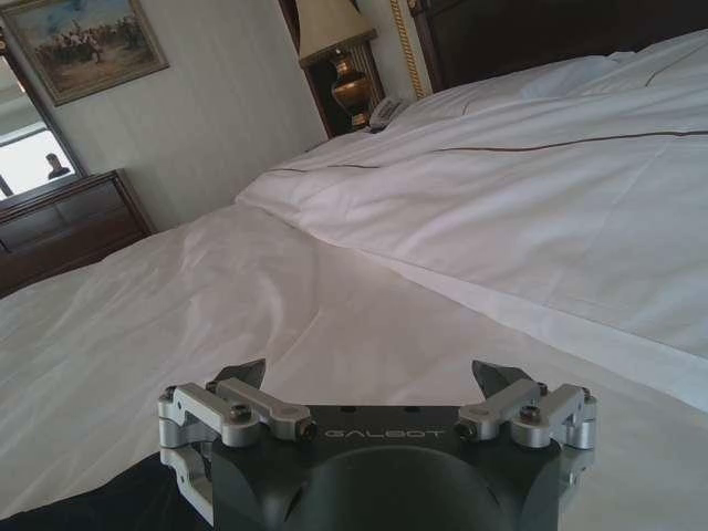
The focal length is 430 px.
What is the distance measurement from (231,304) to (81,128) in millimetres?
2943

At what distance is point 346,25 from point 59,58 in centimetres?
198.0

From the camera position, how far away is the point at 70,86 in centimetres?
279.6

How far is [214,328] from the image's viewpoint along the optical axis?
58.5cm

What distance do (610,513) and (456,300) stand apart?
0.239 metres

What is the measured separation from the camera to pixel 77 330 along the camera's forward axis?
76.5 centimetres

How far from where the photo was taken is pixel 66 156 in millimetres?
2851

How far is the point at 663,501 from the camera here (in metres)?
0.208

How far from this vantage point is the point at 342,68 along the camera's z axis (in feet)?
7.269

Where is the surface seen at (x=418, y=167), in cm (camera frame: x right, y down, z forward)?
(9.6, -14.1, 59.9)

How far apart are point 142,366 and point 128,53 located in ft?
9.997

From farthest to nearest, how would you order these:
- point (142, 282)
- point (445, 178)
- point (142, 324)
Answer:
1. point (142, 282)
2. point (142, 324)
3. point (445, 178)

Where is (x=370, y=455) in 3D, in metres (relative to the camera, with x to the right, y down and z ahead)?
(0.005, 0.047, 0.108)

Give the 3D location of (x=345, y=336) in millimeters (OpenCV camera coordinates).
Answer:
(-4, 68, 432)

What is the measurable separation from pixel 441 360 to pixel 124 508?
28.2cm

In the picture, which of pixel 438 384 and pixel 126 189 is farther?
pixel 126 189

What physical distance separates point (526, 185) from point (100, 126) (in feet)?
10.620

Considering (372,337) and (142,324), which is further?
(142,324)

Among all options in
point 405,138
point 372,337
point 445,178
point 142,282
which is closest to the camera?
point 372,337

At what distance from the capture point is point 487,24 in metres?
1.498

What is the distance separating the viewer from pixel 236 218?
115.5 cm

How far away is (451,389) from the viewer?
33.1 centimetres

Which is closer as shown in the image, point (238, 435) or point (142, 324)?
point (238, 435)
